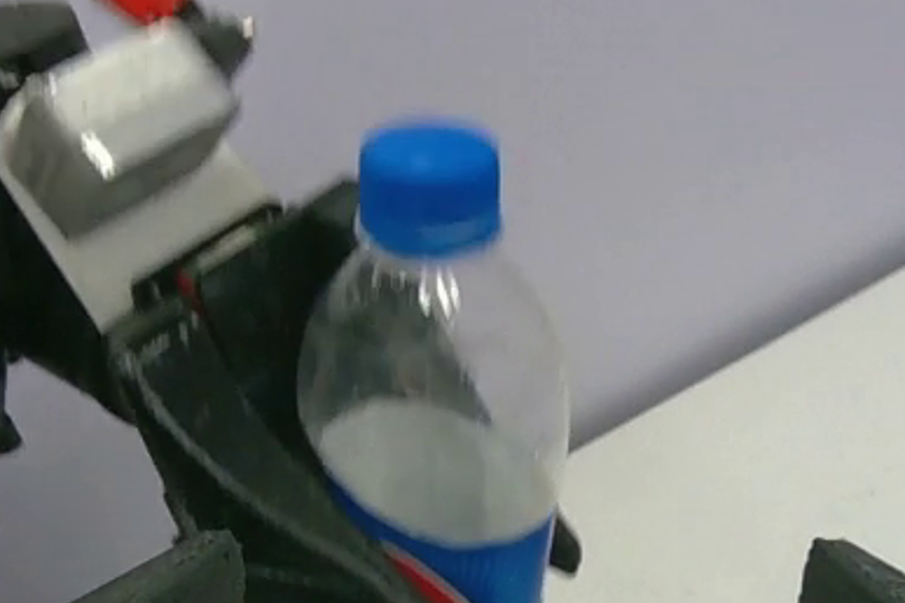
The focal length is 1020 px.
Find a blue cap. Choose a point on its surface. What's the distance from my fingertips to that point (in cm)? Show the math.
Where the fingertips would meet: at (519, 551), depth ≈ 14.9 cm
Blue cap: at (433, 157), depth ≈ 20.9 cm
Forward = object depth - fingertip depth = 20.9 - 14.9 = 6.0 cm
Right of the fingertips ≈ -1.9 cm
Down from the fingertips ≈ -7.4 cm
Distance = √(forward² + right² + down²) = √(6.0² + (-1.9)² + (-7.4)²) = 9.7 cm
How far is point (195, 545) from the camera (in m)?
0.14
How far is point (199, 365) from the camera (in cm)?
25.0
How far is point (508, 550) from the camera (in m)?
0.26
